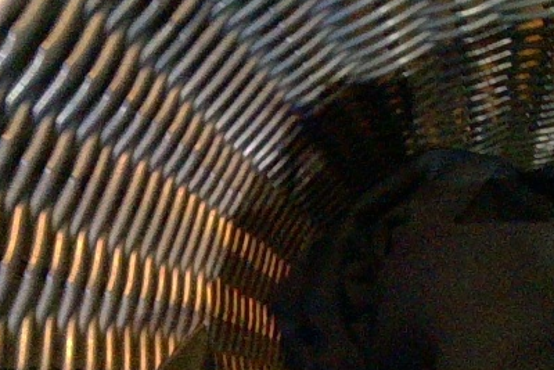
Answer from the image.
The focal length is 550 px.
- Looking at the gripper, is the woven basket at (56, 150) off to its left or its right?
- Left.
